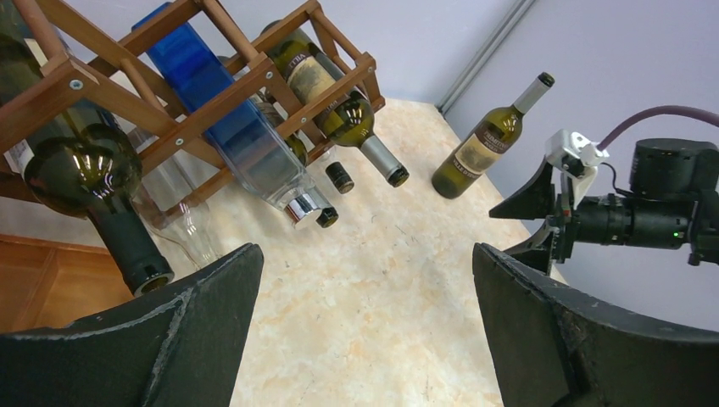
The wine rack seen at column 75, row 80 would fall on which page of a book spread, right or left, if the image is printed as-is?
left
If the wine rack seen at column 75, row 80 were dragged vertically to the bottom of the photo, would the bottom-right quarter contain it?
no
